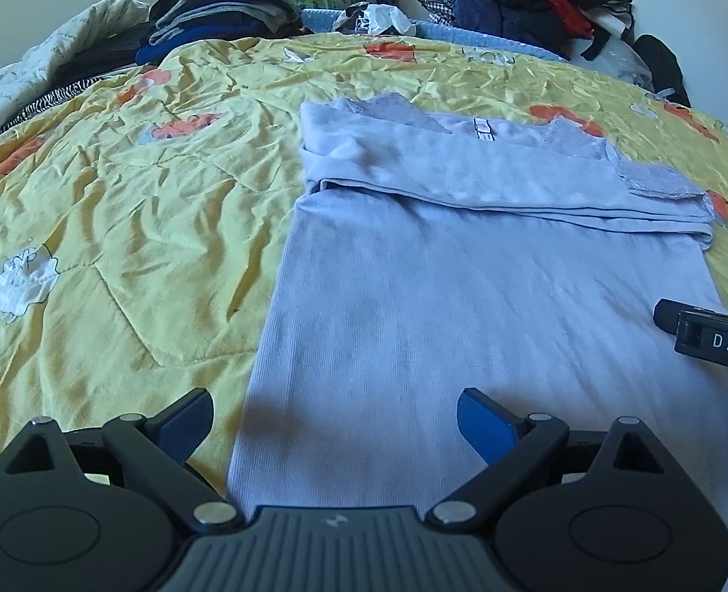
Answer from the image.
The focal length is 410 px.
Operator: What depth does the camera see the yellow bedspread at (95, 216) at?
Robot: 9.9 in.
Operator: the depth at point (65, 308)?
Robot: 7.5 in.
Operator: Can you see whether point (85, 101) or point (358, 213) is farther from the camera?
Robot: Point (85, 101).
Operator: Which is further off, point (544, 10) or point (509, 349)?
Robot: Point (544, 10).
